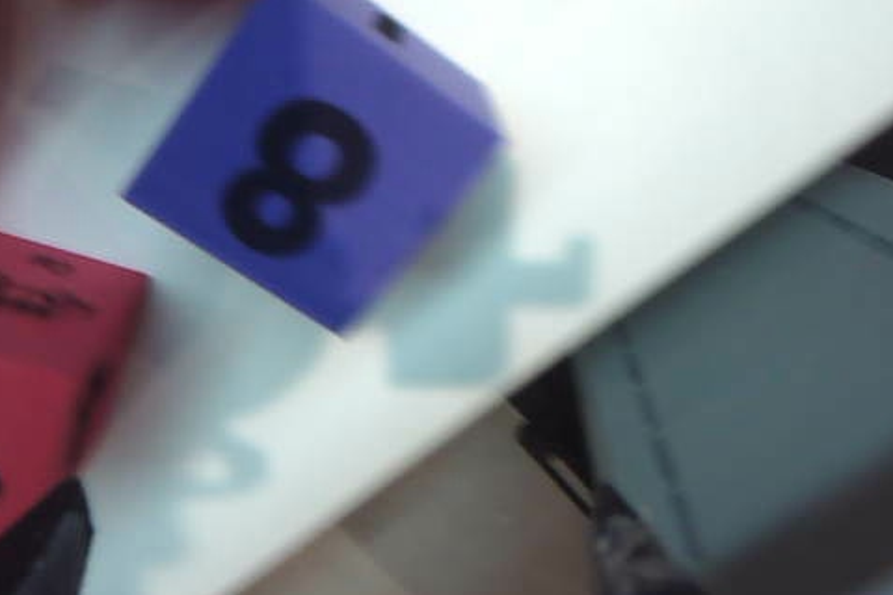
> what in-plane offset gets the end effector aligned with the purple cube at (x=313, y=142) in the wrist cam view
left by 10 mm, up by 13 mm
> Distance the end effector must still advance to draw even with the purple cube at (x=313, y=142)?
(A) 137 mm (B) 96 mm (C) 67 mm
(C)
